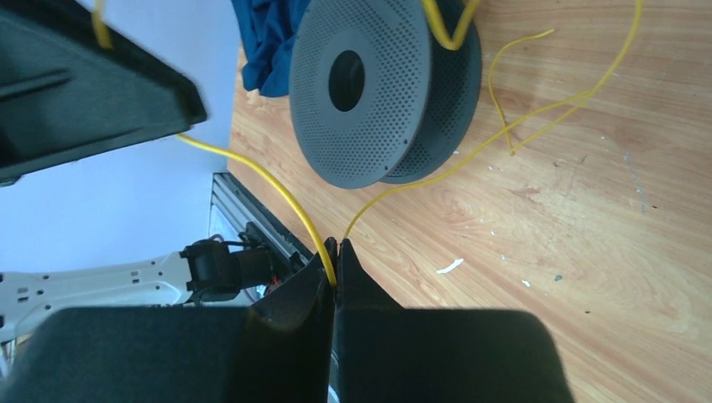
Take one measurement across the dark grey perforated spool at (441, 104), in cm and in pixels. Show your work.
Actual size ~ 12.9 cm
Edges: (415, 180), (463, 43)
Apparent size = sqrt((463 - 415)**2 + (180 - 43)**2) = 145 px
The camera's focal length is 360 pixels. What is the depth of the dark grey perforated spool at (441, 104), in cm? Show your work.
Depth = focal length * actual size / apparent size = 360 * 12.9 / 145 = 32.0 cm
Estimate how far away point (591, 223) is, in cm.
24.6
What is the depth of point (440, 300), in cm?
35.0
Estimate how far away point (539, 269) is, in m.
0.275
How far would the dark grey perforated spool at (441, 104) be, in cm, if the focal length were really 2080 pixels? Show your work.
Depth = focal length * actual size / apparent size = 2080 * 12.9 / 145 = 185.0 cm
